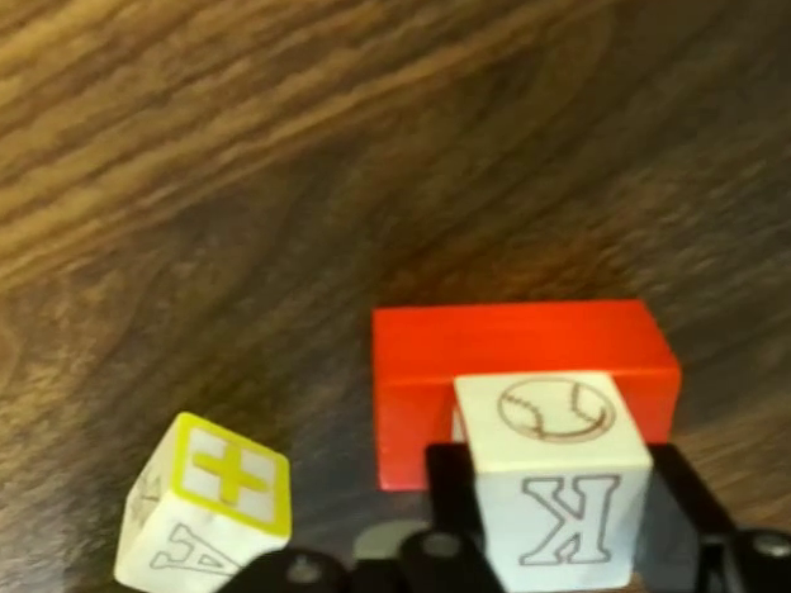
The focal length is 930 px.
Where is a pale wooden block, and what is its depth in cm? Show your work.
Location: (544, 423)
Endpoints: (548, 372), (560, 590)
Span in pixels = √((560 − 548)² + (590 − 372)²) = 218 px
Actual span ≈ 4.0 cm
Depth = focal length × actual span / span in pixels = 930 × 4.0 / 218 = 17.1 cm
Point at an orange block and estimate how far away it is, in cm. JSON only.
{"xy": [443, 341], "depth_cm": 18.9}
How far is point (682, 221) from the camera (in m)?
0.194
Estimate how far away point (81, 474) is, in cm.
22.6
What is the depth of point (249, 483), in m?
0.211
